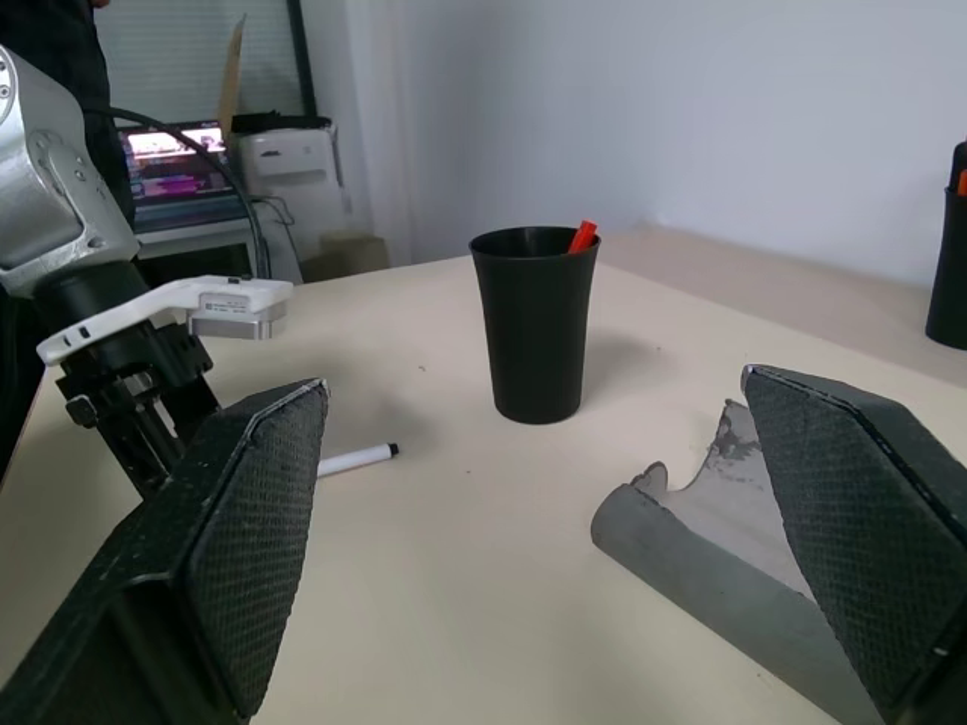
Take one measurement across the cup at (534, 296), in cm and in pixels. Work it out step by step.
Physical size ≈ 13.4 cm
Edge pixels: (534, 227), (534, 423)
Apparent size = 423 - 227 = 196 px
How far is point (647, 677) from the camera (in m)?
0.220
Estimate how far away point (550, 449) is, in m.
0.366
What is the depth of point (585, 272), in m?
0.367
